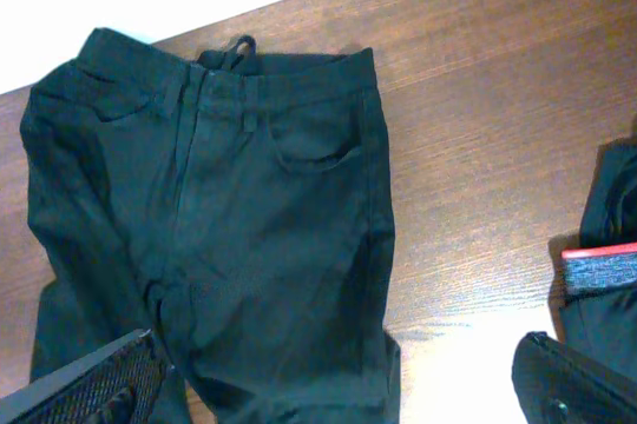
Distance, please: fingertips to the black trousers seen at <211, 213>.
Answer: approx. 35 centimeters
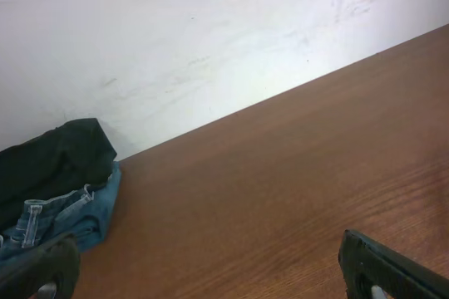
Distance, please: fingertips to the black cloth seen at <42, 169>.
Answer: approx. 43 centimeters
